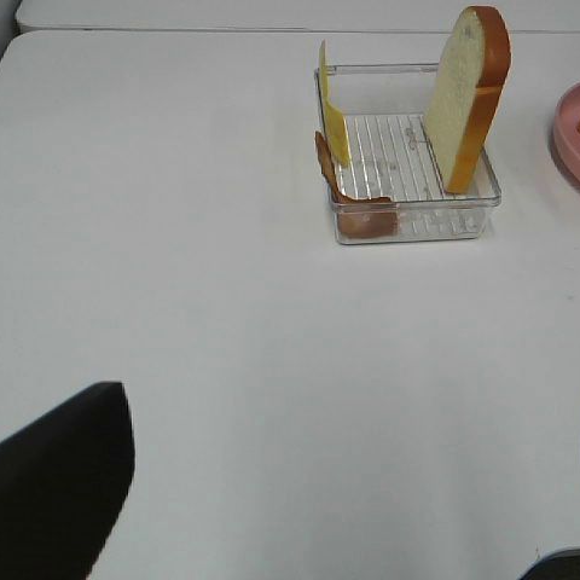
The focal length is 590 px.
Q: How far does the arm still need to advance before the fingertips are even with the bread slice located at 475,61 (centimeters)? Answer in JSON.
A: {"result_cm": 37.9}
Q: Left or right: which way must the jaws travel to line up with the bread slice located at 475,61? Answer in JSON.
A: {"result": "right"}
